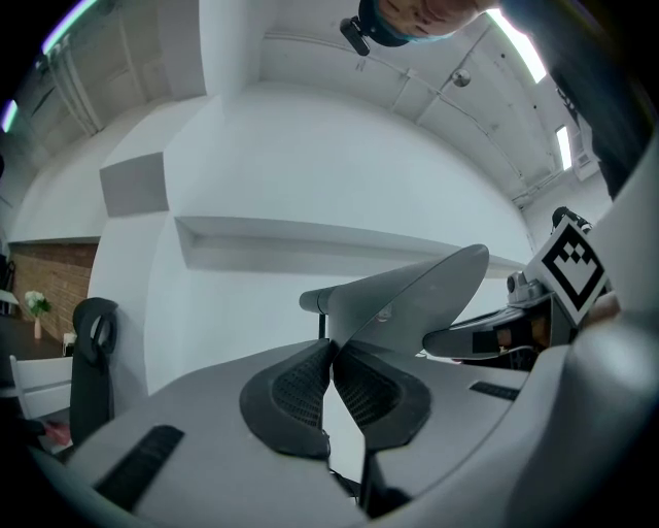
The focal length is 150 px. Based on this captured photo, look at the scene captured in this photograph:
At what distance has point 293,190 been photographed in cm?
55.8

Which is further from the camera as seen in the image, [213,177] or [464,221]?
[464,221]

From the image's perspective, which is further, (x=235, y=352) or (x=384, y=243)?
(x=384, y=243)

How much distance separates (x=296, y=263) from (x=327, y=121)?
93.5 centimetres

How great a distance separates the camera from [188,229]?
1.604ft

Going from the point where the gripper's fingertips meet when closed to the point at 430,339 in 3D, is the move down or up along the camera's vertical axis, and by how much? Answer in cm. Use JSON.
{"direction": "down", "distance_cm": 2.7}

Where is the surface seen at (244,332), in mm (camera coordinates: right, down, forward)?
(-320, 261, 503)

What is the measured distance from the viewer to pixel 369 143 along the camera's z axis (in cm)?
81.6

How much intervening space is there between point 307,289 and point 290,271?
3.87 inches

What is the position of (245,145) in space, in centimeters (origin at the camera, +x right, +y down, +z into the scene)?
(-39.6, -54.0, 56.8)

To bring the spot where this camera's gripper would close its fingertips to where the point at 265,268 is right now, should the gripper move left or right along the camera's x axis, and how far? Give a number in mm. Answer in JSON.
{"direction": "left", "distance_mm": 273}

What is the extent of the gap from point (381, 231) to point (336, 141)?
0.582m

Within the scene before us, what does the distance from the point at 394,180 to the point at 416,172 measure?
279 mm

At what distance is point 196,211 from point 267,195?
0.871 ft

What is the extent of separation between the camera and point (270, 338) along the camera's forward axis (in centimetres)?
52.0

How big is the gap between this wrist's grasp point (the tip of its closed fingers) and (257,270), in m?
0.564

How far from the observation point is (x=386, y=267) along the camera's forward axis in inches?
29.76

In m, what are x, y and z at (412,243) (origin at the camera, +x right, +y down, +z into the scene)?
(0.413, -0.092, 0.733)

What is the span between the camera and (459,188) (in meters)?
1.036

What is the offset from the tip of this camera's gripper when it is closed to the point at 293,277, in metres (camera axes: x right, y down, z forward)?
(-0.158, 0.011, 0.506)

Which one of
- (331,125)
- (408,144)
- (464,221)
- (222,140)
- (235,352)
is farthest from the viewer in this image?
(408,144)

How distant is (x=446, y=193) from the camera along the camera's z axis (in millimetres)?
908

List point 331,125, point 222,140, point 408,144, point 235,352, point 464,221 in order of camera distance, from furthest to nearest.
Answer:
point 408,144
point 464,221
point 331,125
point 222,140
point 235,352

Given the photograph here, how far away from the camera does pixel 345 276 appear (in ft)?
2.226

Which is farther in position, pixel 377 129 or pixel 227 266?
pixel 377 129

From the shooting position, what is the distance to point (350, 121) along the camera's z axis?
2.852ft

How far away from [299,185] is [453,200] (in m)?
1.078
